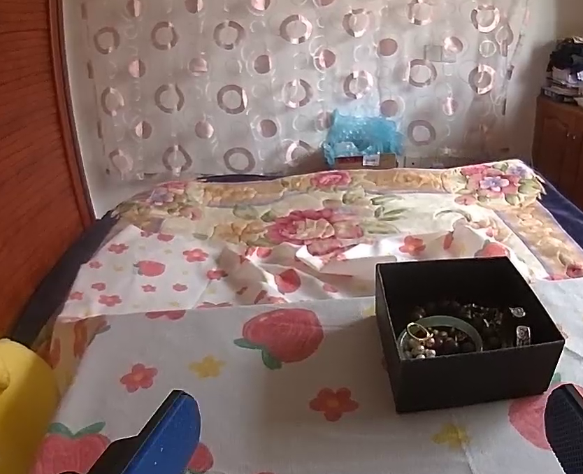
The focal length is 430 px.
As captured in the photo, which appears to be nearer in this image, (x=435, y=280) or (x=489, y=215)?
(x=435, y=280)

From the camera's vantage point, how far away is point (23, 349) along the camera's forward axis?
0.56 meters

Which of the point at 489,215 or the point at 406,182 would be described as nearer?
the point at 489,215

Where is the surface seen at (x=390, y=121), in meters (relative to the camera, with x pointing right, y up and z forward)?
(0.481, 0.589, 2.076)

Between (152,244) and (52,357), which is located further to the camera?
(152,244)

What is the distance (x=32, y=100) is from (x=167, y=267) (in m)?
0.60

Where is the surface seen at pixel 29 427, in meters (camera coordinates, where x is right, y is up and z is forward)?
(-0.378, -0.245, 0.472)

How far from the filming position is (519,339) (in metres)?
0.27

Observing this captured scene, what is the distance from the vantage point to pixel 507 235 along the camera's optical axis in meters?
1.08

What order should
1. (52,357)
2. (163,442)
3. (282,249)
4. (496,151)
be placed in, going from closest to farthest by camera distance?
(163,442), (52,357), (282,249), (496,151)

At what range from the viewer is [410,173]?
1439 mm

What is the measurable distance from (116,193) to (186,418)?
2.37 meters

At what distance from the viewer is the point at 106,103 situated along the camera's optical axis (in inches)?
79.99

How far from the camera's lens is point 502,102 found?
199.5cm

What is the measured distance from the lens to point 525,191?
126.9 cm

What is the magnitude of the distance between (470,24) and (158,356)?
2107 millimetres

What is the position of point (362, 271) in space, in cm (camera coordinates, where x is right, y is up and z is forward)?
(15.3, -7.5, 92.0)

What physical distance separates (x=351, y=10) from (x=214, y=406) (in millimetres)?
1994

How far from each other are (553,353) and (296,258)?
2.499ft

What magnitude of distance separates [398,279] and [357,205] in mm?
944

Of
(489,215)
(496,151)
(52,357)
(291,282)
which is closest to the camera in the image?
(52,357)

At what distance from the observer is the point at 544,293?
398 millimetres

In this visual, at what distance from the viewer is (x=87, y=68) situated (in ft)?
6.36
